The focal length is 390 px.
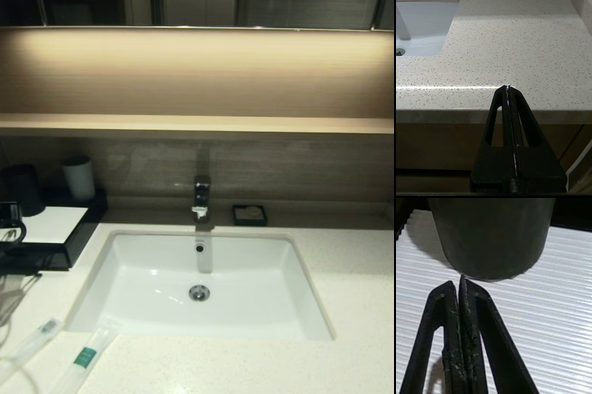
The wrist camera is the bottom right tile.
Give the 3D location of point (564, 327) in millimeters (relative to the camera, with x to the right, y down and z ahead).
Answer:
(34, 16, 201)

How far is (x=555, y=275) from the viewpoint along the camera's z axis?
0.221m

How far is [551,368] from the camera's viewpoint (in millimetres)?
188

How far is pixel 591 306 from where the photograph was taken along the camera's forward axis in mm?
209

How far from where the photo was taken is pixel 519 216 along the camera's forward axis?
17.9 centimetres

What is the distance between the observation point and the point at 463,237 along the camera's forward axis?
0.625 ft

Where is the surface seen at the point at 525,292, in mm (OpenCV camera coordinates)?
(16, -1, 214)

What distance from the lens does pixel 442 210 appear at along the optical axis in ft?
0.598

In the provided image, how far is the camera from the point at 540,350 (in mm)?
194

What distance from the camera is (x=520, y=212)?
17.6 cm

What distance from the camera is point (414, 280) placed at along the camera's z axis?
8.65 inches

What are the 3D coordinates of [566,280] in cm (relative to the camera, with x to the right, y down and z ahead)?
(3.7, -0.8, 21.9)
